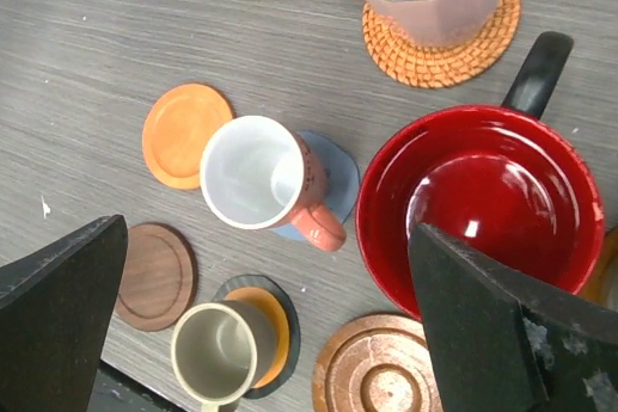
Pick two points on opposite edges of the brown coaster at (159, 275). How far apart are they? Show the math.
True size ≈ 8.8 cm
Edges: (148, 331), (168, 227)
Size in the image = √((168 - 148)² + (331 - 227)²) = 106 px
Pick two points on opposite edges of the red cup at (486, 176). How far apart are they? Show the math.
True size ≈ 9.7 cm
Edges: (358, 200), (581, 159)
Size in the image = √((581 - 358)² + (200 - 159)²) = 227 px
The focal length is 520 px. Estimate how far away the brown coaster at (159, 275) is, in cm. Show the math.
Distance from the camera = focal length · true size / size in the image = 520 · 8.8 / 106 = 43.2 cm
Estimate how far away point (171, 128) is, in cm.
44.0
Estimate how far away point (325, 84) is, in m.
0.396
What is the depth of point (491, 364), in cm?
9.4
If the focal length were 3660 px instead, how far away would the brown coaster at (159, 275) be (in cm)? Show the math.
Distance from the camera = focal length · true size / size in the image = 3660 · 8.8 / 106 = 303.8 cm
